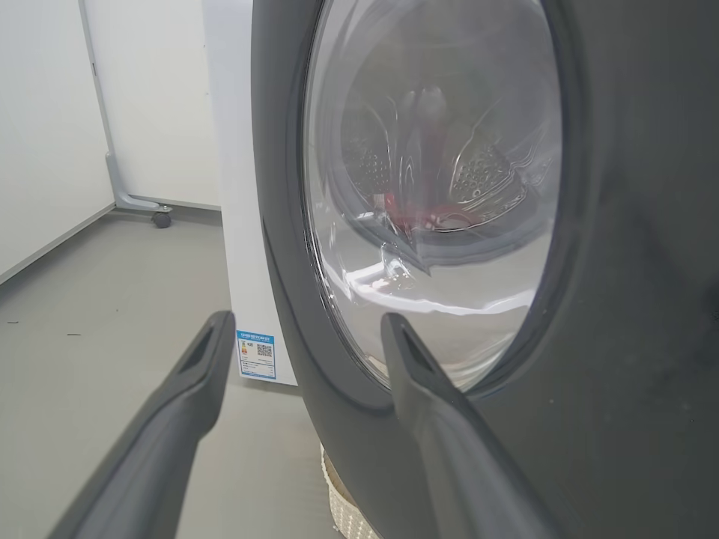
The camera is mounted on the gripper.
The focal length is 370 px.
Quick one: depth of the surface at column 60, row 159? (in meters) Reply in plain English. Approximately 0.852 m.
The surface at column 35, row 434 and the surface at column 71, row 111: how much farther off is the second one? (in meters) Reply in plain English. The surface at column 71, row 111 is farther by 0.384 m.
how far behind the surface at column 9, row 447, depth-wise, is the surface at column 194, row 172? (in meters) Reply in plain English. The gap is 0.608 m.
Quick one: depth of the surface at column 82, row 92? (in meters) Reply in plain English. Around 0.904 m.
